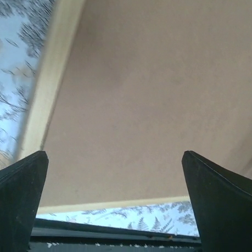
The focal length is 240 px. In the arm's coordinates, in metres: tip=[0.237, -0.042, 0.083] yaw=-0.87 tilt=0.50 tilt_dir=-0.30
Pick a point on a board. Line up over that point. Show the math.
Board: at (183, 71)
Going straight down, the gripper lands at: (86, 105)
Error right in the picture ≈ 0.095 m
Error up in the picture ≈ 0.014 m
Picture right, in the arm's axes = (cos(yaw), sin(yaw)) = (cos(-0.87), sin(-0.87)) = (0.645, -0.764)
Picture up, in the arm's axes = (-sin(yaw), cos(yaw)) = (0.764, 0.645)
Move = error right * picture right + error up * picture up = 0.095 * (0.645, -0.764) + 0.014 * (0.764, 0.645) = (0.072, -0.064) m
New position = tip + move = (0.237, -0.042) + (0.072, -0.064) = (0.309, -0.106) m
Distance to move = sqrt(0.072^2 + (-0.064)^2) = 0.096 m
Lined up before the move (within 0.02 m)? 0.096 >= 0.02, so no
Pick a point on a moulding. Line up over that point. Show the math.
Moulding: at (51, 71)
Going straight down, the gripper lands at: (86, 105)
Error right in the picture ≈ -0.023 m
Error up in the picture ≈ 0.035 m
Picture right, in the arm's axes = (cos(yaw), sin(yaw)) = (cos(-0.87), sin(-0.87)) = (0.645, -0.764)
Picture up, in the arm's axes = (-sin(yaw), cos(yaw)) = (0.764, 0.645)
Move = error right * picture right + error up * picture up = -0.023 * (0.645, -0.764) + 0.035 * (0.764, 0.645) = (0.012, 0.040) m
New position = tip + move = (0.237, -0.042) + (0.012, 0.040) = (0.249, -0.002) m
Distance to move = sqrt(0.012^2 + 0.040^2) = 0.042 m
Lined up before the move (within 0.02 m)? 0.042 >= 0.02, so no
